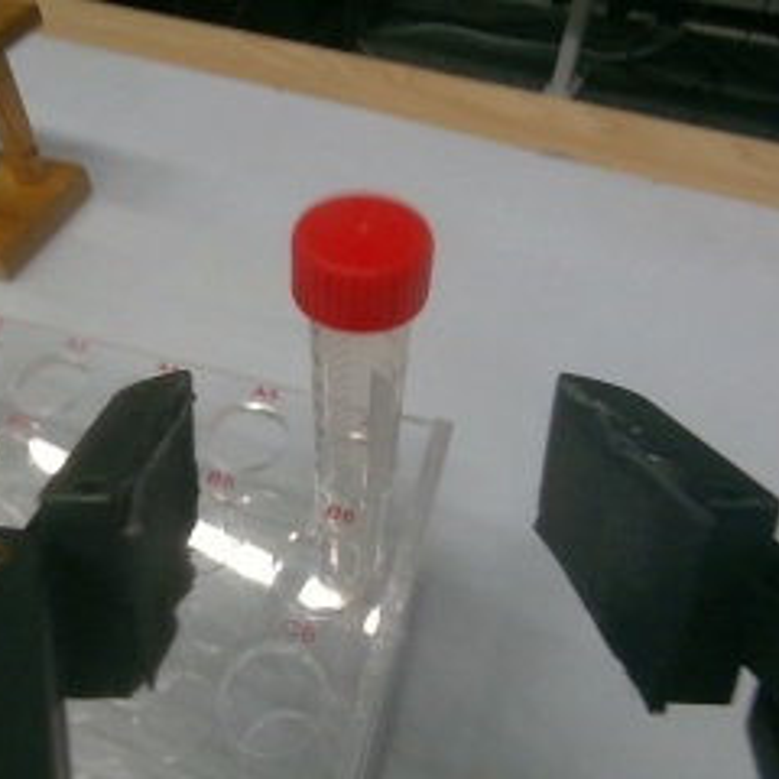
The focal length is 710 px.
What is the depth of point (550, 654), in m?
0.19
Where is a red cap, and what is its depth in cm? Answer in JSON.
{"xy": [361, 235], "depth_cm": 10.0}
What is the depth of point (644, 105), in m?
1.54
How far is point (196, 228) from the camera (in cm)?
31.0
